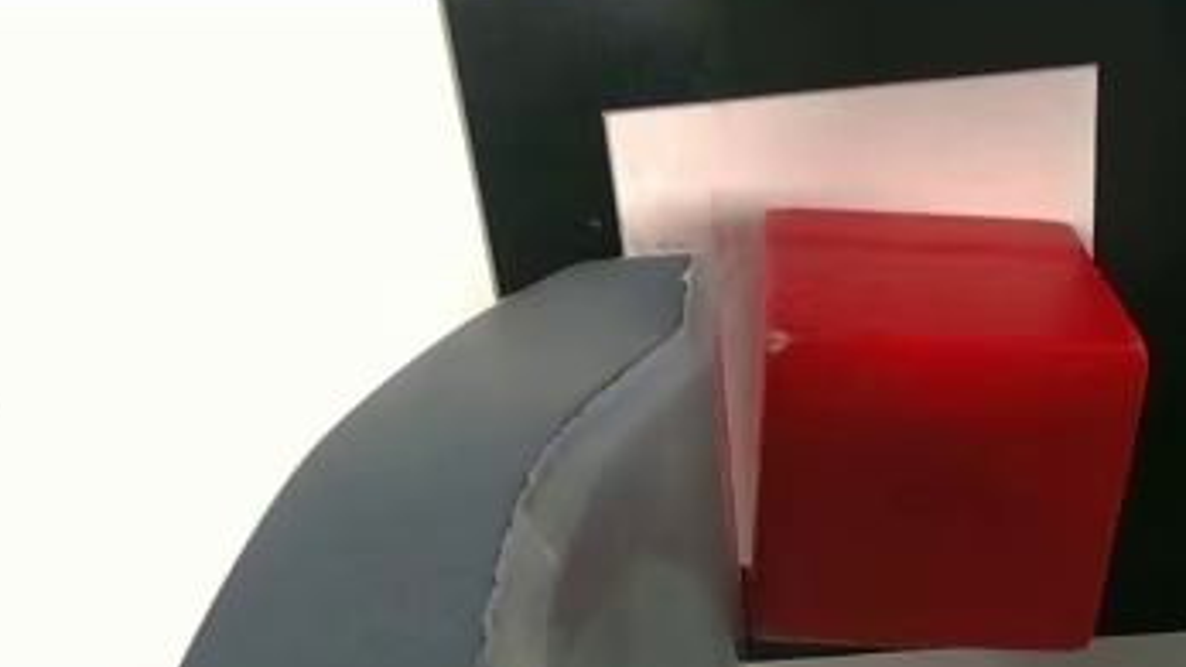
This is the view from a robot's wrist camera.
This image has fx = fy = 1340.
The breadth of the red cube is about 0.040m.
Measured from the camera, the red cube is 0.142m away.
